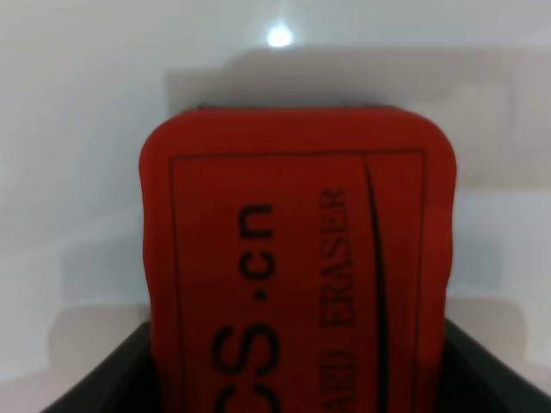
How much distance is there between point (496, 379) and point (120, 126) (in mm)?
80

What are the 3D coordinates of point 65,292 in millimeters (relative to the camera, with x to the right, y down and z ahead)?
(-45, 19, 113)

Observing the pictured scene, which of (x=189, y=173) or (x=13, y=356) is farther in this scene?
(x=13, y=356)

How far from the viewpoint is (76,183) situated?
0.11 meters

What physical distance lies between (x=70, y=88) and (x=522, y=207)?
0.306 ft

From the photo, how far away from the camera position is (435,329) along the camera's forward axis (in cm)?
9.0

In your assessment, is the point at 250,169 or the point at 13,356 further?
the point at 13,356

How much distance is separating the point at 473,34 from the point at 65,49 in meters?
0.08

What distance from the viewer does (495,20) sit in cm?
9.8

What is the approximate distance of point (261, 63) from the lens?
100 mm

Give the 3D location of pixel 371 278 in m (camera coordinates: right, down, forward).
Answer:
(0.016, 0.012, 0.087)

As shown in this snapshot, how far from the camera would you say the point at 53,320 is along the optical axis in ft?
0.38

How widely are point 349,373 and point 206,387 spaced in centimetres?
2.5

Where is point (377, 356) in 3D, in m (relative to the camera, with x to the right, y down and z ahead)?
(0.018, 0.026, 0.089)

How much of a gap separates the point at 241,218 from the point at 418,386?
0.04 metres

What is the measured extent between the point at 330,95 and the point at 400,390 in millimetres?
56

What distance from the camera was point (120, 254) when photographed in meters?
0.11

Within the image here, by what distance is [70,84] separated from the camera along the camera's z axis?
0.331 ft

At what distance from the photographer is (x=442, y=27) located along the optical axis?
9.9 cm

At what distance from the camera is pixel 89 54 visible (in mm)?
99
